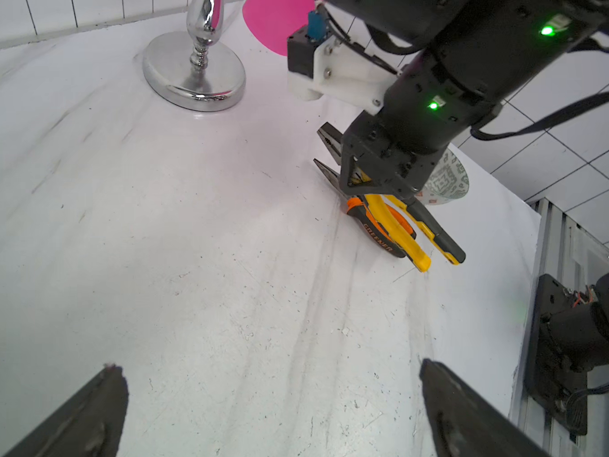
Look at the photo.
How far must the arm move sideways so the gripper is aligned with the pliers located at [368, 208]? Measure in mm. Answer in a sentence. The left/right gap between the gripper fingers and the pliers located at [368, 208] measures 122 mm right.
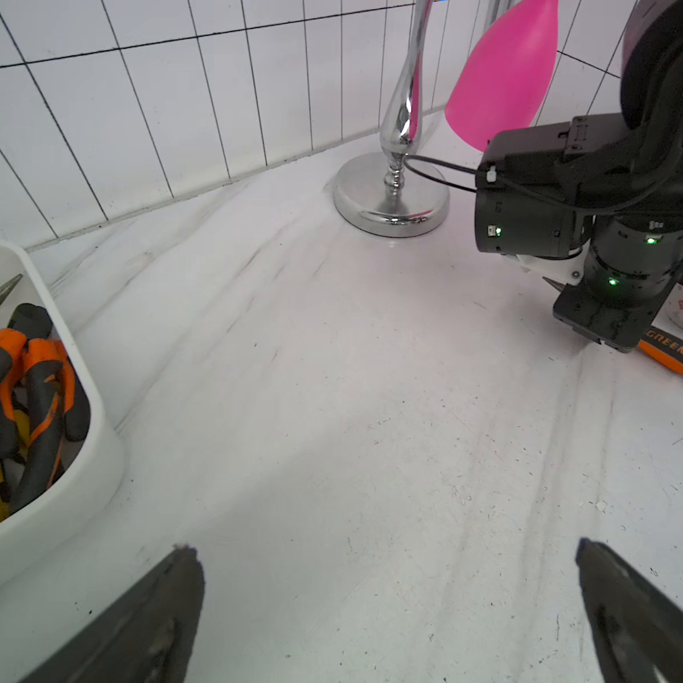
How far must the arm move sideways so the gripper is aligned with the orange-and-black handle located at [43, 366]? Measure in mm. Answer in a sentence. The left/right gap between the gripper fingers and the orange-and-black handle located at [43, 366] measures 226 mm left.
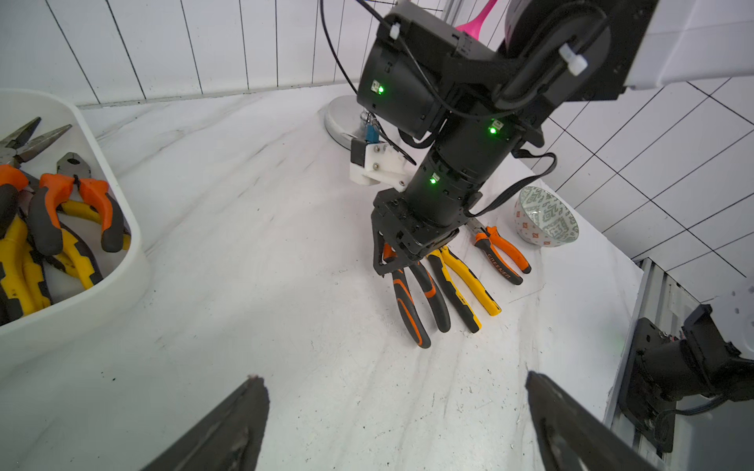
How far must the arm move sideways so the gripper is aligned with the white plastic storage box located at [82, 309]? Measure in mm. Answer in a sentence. The left/right gap between the gripper fingers and the white plastic storage box located at [82, 309] measures 221 mm left.
